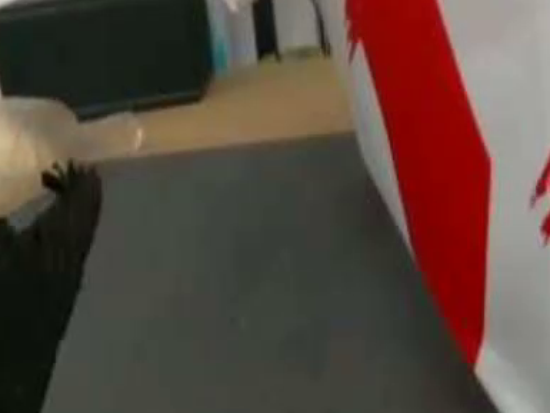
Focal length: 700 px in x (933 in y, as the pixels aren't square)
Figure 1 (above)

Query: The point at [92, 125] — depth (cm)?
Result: 70.9 cm
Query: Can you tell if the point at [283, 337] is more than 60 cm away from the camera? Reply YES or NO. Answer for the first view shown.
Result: NO
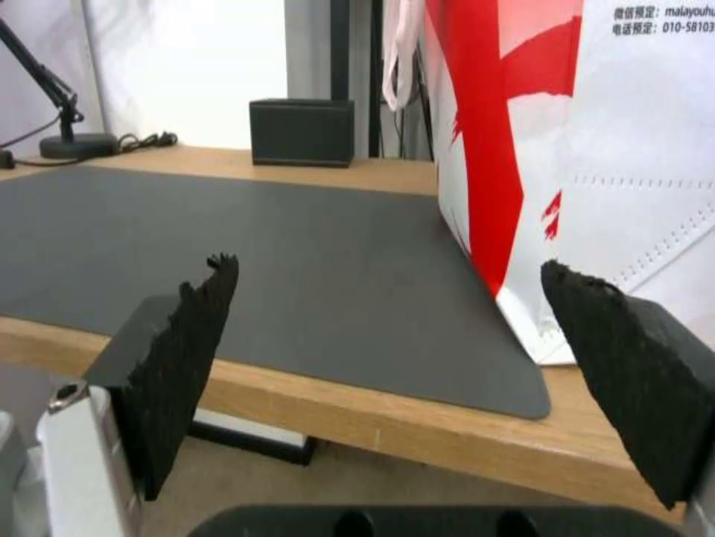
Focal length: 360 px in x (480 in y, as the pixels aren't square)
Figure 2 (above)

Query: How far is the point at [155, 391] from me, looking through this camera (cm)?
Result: 7.7 cm
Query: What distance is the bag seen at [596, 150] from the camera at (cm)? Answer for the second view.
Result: 20.6 cm
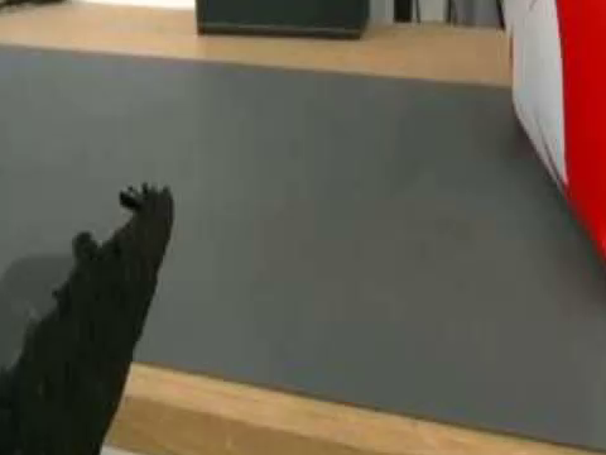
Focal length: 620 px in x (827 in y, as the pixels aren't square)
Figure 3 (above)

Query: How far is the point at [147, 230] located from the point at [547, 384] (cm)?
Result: 18.0 cm
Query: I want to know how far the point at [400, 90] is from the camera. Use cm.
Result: 56.0 cm
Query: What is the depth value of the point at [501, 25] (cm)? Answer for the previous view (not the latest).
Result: 22.4 cm
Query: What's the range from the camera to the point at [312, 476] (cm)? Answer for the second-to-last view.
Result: 120.7 cm
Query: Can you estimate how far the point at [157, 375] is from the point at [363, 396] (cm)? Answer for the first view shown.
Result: 9.9 cm
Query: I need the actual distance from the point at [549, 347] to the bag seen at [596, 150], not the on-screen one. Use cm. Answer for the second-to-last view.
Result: 9.4 cm
